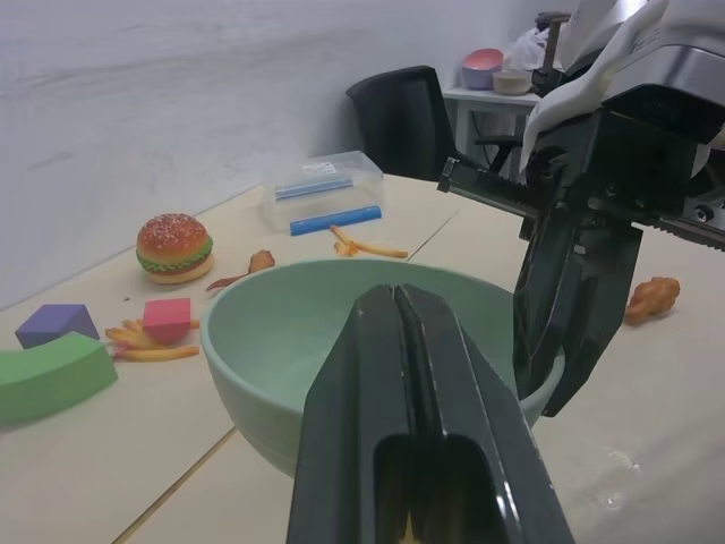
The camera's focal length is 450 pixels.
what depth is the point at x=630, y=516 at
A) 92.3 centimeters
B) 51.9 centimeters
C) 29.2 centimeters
C
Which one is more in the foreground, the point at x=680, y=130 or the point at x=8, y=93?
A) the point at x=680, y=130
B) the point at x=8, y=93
A
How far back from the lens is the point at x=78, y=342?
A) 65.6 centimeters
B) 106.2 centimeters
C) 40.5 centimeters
C
